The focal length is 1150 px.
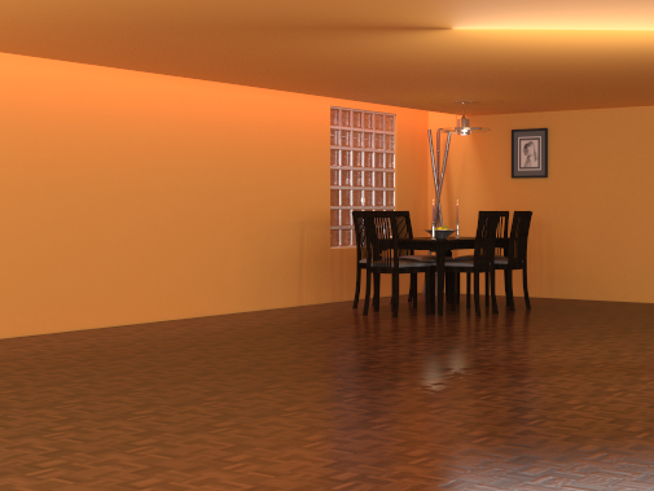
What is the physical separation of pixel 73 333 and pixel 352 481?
173 inches

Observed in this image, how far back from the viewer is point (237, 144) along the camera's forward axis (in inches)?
353

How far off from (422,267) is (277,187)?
4.63 ft

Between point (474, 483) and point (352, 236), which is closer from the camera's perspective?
point (474, 483)

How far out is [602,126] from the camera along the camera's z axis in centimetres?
1031

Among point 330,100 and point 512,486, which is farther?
point 330,100

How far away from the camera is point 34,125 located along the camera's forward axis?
288 inches

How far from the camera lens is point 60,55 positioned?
6.68 meters

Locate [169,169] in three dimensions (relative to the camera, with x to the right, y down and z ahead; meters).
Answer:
(-1.15, -0.56, 8.33)

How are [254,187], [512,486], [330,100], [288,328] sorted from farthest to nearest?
[330,100]
[254,187]
[288,328]
[512,486]

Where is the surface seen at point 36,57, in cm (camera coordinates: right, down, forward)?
(-187, -121, 731)

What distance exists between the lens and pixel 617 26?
571 centimetres

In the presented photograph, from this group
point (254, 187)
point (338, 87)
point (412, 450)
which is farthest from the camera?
point (254, 187)

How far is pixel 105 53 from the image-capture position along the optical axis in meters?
6.63

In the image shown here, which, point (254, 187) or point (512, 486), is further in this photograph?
point (254, 187)

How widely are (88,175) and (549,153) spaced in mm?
4688

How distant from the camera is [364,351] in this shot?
655cm

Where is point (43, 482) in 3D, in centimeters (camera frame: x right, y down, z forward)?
(-83, 70, 337)

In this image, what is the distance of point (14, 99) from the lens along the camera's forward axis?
717 centimetres

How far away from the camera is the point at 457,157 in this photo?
11.2 m

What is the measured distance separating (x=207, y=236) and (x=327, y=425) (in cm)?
455

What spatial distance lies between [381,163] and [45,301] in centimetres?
417

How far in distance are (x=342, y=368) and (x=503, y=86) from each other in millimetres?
3368
